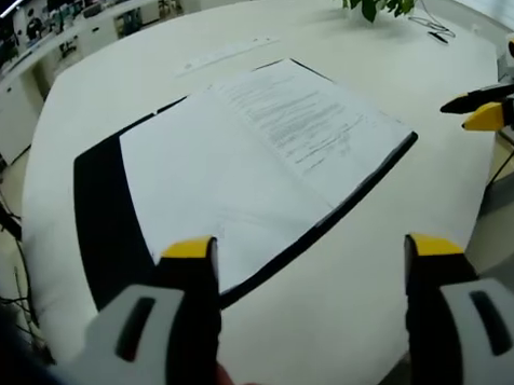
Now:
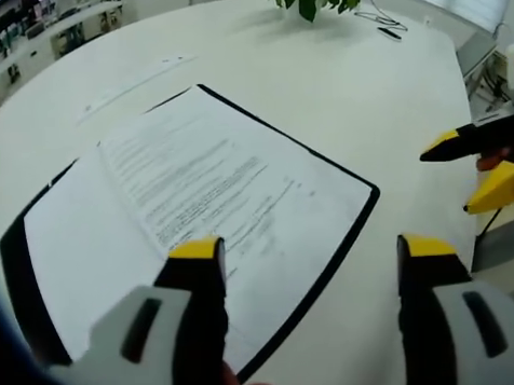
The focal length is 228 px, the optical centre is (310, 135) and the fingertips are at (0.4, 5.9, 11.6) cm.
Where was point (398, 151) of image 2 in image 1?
[433, 117]
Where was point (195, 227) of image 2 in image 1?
[297, 134]
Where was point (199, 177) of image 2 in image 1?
[299, 109]
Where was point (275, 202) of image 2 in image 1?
[351, 127]
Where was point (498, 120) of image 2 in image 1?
[498, 87]
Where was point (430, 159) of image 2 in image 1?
[448, 110]
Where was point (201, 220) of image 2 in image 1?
[301, 131]
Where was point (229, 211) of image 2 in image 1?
[319, 129]
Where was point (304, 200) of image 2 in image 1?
[369, 128]
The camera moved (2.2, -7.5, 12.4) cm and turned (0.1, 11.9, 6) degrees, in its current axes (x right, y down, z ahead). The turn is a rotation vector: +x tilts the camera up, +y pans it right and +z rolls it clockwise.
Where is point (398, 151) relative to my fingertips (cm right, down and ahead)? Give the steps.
Same point in image 1: (433, 117)
Lens distortion: too large to triangulate
Depth by eye ≈ 29.6 cm
Right of the camera ≈ 12.2 cm
Down from the camera ≈ 2.3 cm
From the fingertips = (right, down, depth) - fingertips = (12.2, 2.3, 29.6) - (0.4, 5.9, 11.6) = (11.8, -3.6, 18.0) cm
Between the fingers? no
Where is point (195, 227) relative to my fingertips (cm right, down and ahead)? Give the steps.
Same point in image 1: (297, 134)
Lens distortion: too large to triangulate
Depth by eye ≈ 16.9 cm
Right of the camera ≈ -10.0 cm
Down from the camera ≈ 8.0 cm
From the fingertips = (right, down, depth) - fingertips = (-10.0, 8.0, 16.9) - (0.4, 5.9, 11.6) = (-10.4, 2.1, 5.3) cm
Between the fingers? no
